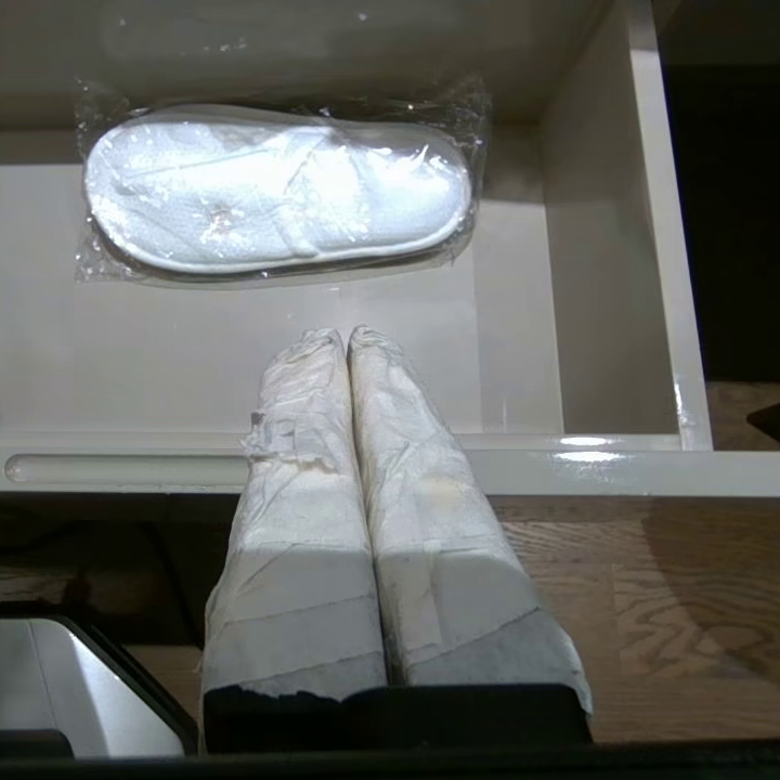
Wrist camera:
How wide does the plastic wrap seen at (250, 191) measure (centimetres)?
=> ~13.5 cm
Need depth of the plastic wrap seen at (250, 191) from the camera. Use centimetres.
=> ~49.7 cm
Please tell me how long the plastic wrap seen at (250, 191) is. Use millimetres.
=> ~284 mm
